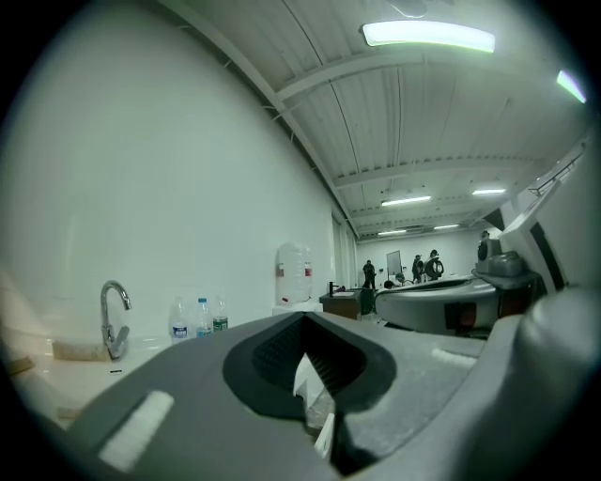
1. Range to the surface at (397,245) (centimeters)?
470.4 cm
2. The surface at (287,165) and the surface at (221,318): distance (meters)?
1.623 m
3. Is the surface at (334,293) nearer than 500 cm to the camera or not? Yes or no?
yes
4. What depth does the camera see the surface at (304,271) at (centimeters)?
104.2 cm
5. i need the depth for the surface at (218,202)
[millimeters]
734 mm
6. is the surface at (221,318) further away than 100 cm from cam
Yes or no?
no
